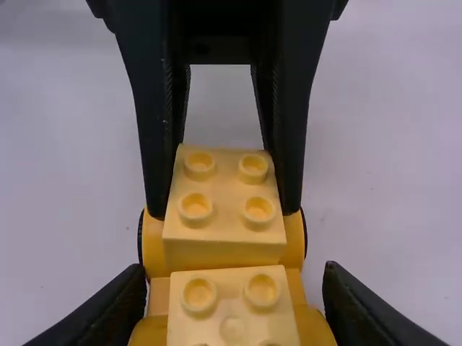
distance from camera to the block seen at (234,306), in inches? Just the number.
2.7

